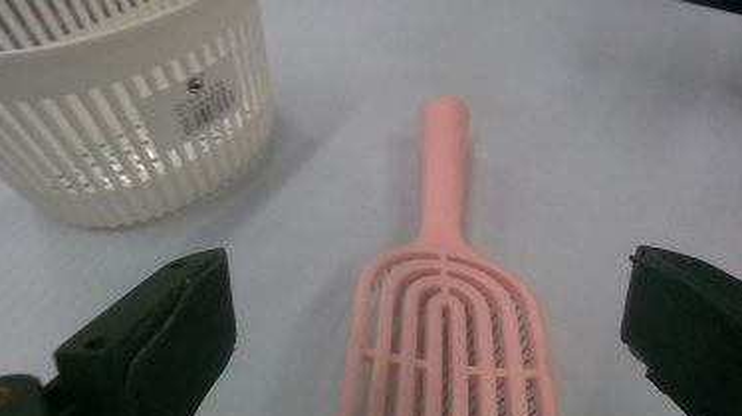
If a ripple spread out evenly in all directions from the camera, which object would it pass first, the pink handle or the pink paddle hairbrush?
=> the pink paddle hairbrush
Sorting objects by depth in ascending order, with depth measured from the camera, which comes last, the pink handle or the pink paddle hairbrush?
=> the pink handle
